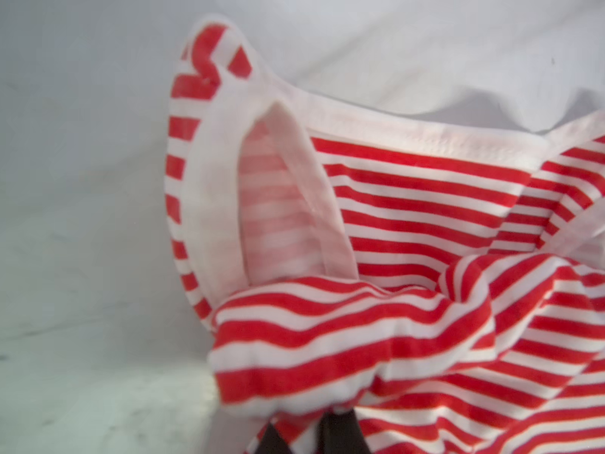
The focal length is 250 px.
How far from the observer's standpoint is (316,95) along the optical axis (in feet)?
0.316

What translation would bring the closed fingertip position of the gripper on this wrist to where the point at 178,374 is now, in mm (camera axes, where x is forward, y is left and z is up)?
(4, 52, -3)

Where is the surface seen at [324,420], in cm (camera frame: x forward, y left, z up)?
(6.6, -0.6, -4.7)

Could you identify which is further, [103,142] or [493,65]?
[493,65]

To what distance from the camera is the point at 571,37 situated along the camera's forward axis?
0.121 metres

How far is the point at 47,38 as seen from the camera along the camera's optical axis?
0.080 m

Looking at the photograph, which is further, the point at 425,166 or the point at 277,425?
the point at 425,166

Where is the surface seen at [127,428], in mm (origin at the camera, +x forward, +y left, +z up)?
(98, 64, -70)

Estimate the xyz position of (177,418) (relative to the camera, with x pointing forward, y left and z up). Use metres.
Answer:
(0.102, 0.048, -0.069)

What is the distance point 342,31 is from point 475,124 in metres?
0.072

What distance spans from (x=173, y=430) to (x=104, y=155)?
0.322 feet

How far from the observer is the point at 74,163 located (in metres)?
0.085

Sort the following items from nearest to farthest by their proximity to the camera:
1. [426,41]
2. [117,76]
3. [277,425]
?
[277,425] → [117,76] → [426,41]

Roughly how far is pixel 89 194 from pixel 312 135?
0.078 meters

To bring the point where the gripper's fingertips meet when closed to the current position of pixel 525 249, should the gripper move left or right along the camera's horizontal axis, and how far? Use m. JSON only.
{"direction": "right", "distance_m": 0.102}

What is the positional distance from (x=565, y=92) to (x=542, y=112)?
0.019m

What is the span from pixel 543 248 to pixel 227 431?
162mm

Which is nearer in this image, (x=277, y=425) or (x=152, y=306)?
(x=277, y=425)

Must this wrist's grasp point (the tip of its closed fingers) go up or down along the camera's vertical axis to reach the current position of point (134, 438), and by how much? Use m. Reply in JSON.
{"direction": "down", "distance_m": 0.025}

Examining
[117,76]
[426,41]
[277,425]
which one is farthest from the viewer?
[426,41]

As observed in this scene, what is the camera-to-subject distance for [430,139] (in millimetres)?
106

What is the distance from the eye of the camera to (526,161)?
0.369 ft

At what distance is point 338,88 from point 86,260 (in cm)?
10.7

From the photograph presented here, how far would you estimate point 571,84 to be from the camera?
124mm

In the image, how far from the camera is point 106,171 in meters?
0.087

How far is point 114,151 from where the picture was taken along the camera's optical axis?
87 millimetres

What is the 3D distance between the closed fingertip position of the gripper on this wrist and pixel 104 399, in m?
0.077
